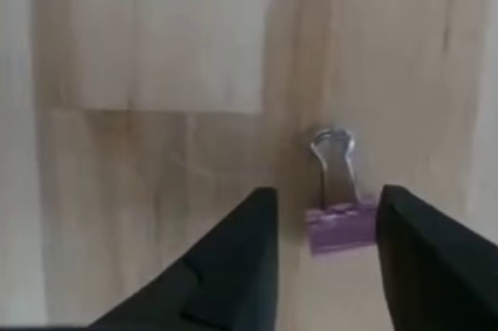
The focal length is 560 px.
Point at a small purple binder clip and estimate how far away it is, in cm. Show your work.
Location: (338, 223)
Opposite edges: (341, 130), (341, 249)
Apparent span = 249 − 130 = 119 px
True span ≈ 2.5 cm
Distance from the camera = focal length × true span / apparent span = 560 × 2.5 / 119 = 11.8 cm
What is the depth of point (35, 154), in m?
0.111
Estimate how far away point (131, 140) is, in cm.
11.1
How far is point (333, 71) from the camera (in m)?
0.110
